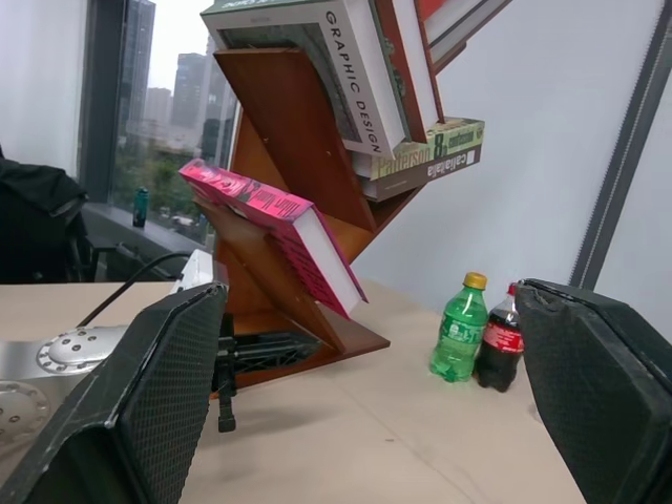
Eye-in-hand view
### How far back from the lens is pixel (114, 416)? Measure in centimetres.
5.7 centimetres or so.

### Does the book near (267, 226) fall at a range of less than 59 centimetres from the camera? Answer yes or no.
Yes.

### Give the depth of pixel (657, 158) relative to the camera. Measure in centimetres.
73.8 centimetres, roughly.

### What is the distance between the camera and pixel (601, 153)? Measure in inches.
Roughly 31.3 inches.

